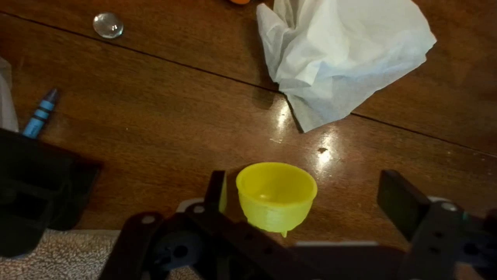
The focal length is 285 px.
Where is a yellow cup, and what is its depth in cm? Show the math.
Location: (275, 210)
Opposite edges: (236, 184), (310, 208)
Apparent span = √((310 − 236)² + (208 − 184)²) = 78 px
True span ≈ 5.5 cm
Depth = focal length × true span ÷ apparent span = 285 × 5.5 ÷ 78 = 20.1 cm
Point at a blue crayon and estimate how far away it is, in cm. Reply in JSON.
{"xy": [39, 116], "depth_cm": 20.0}
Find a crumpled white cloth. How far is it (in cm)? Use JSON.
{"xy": [342, 58], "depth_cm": 23.6}
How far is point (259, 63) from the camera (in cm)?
25.8
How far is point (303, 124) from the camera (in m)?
0.259
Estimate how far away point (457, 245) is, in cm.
8.7
